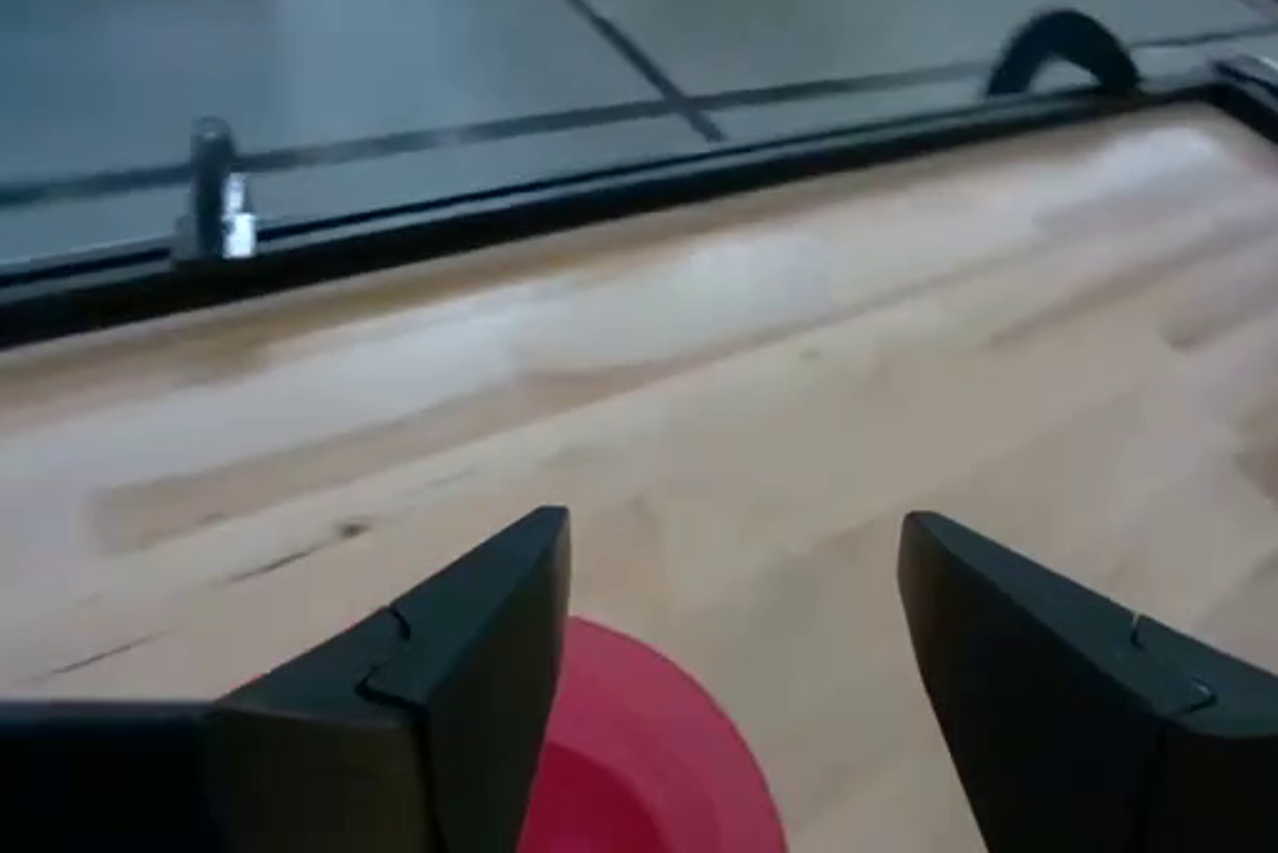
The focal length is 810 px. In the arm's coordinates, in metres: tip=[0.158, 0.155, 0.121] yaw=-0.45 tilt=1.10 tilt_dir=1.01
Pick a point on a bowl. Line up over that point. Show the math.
Bowl: pixel (633, 754)
Going straight down, the gripper lands at: (605, 840)
Error right in the image ≈ 0.007 m
Error up in the image ≈ 0.021 m
Image right, in the arm's axes = (cos(yaw), sin(yaw)) = (cos(-0.45), sin(-0.45)) = (0.900, -0.435)
Image up, in the arm's axes = (-sin(yaw), cos(yaw)) = (0.435, 0.900)
Move = error right × image right + error up × image up = 0.007 × (0.900, -0.435) + 0.021 × (0.435, 0.900) = (0.015, 0.016) m
Target = tip + move = (0.158, 0.155) + (0.015, 0.016) = (0.173, 0.171) m
Distance to move = √(0.015² + 0.016²) = 0.022 m
Lined up to begin with (within 0.02 m)? 0.022 ≥ 0.02, so no
